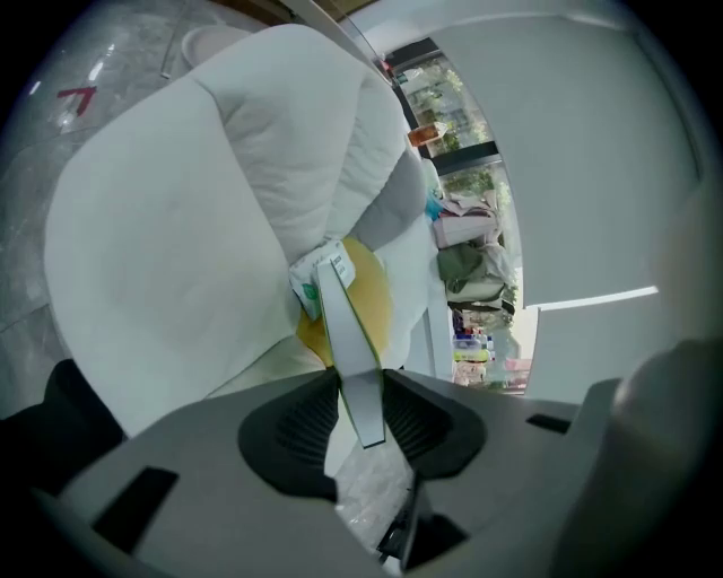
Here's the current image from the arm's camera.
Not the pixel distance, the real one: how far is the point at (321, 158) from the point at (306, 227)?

114 millimetres

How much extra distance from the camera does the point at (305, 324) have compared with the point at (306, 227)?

54 millimetres

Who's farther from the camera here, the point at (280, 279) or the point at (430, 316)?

The point at (430, 316)

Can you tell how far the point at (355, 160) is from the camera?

284 millimetres

